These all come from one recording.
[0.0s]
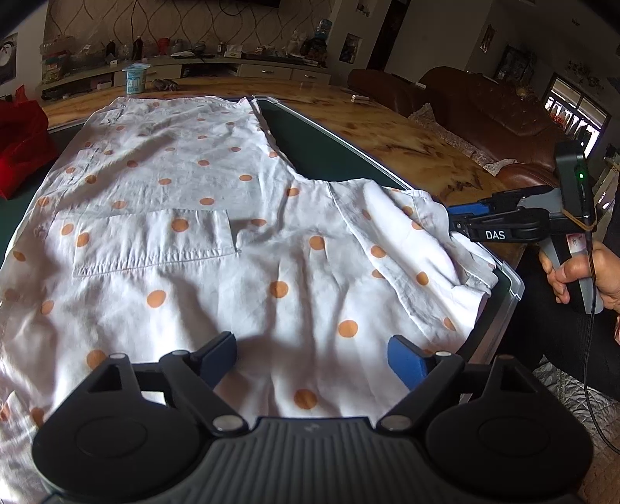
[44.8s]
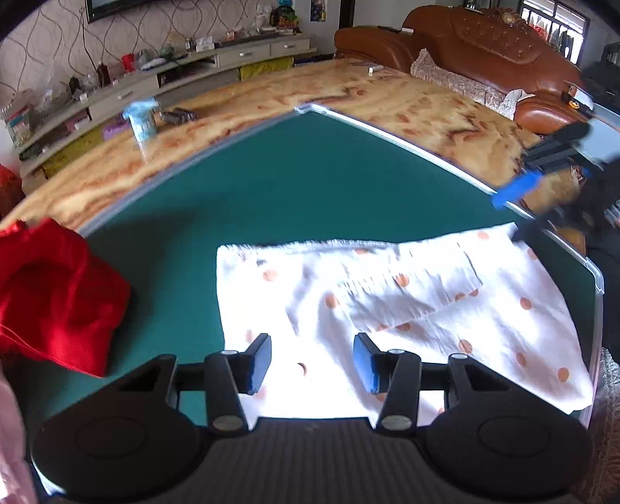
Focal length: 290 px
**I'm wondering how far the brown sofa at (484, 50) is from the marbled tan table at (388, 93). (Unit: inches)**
~57.1 inches

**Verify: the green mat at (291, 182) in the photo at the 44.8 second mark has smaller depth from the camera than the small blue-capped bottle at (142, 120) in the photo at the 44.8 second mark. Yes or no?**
yes

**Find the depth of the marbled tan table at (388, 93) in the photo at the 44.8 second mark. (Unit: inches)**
~24.0 inches

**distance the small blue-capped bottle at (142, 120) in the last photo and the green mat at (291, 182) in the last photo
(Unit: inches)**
~13.4 inches

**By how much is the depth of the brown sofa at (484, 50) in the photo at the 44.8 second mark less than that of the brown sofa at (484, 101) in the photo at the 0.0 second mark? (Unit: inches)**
11.6 inches

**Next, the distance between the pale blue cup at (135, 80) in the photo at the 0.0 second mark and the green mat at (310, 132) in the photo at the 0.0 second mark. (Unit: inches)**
~17.4 inches

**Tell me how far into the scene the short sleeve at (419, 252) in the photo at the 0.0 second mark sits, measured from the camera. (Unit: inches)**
~10.0 inches

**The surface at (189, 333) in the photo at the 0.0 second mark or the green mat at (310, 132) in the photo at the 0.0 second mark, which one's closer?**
the surface at (189, 333) in the photo at the 0.0 second mark

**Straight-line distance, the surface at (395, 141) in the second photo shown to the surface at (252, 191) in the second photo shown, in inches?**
~9.7 inches

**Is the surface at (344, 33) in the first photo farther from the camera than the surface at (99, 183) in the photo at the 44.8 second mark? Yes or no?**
yes

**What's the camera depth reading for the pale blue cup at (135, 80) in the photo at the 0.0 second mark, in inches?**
~17.5 inches

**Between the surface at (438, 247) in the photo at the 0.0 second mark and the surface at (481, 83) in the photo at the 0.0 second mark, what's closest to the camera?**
the surface at (438, 247) in the photo at the 0.0 second mark

